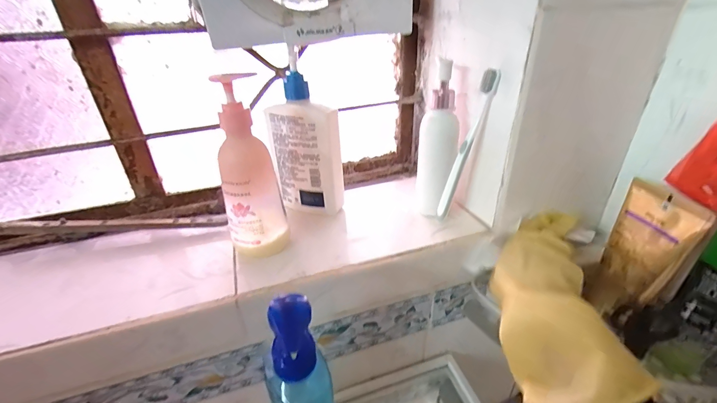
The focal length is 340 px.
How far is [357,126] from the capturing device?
51.6 cm

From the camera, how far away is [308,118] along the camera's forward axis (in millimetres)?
391

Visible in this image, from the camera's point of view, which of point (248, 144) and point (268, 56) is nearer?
point (248, 144)

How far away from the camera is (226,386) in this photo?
373 mm

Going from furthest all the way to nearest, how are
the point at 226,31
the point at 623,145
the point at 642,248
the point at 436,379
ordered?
the point at 436,379 > the point at 623,145 > the point at 226,31 > the point at 642,248

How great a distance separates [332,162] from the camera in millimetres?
416

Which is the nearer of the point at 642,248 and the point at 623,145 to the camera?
the point at 642,248

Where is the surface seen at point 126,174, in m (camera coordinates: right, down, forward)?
(-0.303, -0.036, 0.439)

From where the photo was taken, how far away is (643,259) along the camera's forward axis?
0.324 metres

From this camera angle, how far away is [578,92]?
1.171ft

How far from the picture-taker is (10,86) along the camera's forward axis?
0.397m

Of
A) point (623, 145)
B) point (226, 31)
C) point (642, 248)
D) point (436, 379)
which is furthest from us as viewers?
point (436, 379)

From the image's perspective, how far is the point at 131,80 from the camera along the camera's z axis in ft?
1.354

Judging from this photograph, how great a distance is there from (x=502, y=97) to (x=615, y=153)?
171 mm

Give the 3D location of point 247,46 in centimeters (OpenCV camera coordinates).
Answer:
(-13.3, -18.6, 40.1)

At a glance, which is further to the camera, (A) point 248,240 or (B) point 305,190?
(B) point 305,190

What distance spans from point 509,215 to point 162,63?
0.454 meters

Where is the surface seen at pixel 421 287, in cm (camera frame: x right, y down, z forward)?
(7.6, 10.3, 40.3)

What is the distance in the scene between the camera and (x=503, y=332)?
0.296 metres

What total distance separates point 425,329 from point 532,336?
0.616 ft

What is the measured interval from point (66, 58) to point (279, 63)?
23.1cm

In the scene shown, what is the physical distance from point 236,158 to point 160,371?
0.739 ft

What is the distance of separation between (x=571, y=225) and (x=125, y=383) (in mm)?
507
